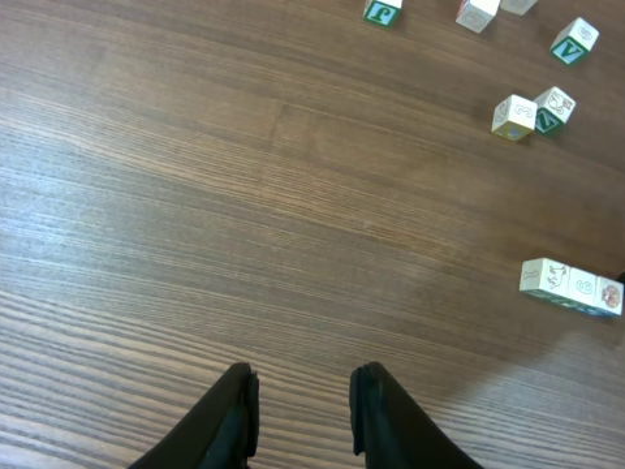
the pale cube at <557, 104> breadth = 3.7 centimetres
